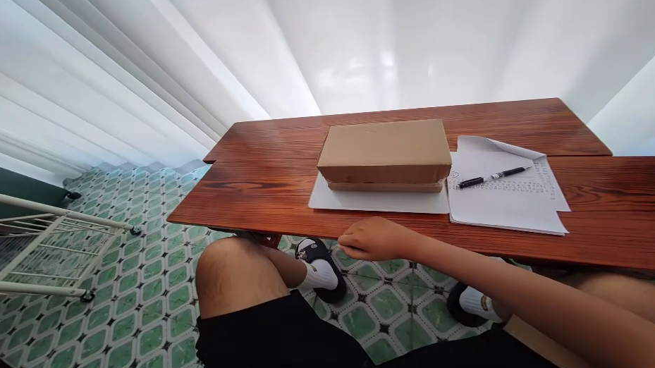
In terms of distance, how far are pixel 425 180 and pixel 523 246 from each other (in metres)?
0.182

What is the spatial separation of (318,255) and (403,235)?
565mm

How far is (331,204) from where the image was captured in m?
0.452

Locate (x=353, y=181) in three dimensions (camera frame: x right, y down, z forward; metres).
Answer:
(0.047, -0.007, 0.400)

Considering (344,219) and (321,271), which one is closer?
(344,219)

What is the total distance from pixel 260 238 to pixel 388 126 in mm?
506

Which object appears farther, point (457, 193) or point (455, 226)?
point (457, 193)

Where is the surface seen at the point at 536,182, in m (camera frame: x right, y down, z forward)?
(0.379, -0.004, 0.398)

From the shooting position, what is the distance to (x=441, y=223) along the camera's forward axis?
0.393 m

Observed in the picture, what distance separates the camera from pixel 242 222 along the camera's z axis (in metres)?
0.507

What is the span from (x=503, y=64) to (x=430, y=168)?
1.540 feet

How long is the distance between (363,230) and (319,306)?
0.630m

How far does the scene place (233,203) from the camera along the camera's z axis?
0.546m

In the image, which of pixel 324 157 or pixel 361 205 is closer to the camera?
pixel 324 157

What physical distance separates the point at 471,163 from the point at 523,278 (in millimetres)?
275

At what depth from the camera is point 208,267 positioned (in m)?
0.442

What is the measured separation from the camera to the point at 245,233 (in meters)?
0.594

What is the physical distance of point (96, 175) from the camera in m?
1.838

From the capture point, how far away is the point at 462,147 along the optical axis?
477mm

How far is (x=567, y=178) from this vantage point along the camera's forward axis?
39.0cm

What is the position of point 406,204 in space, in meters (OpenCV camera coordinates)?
(0.147, 0.049, 0.418)
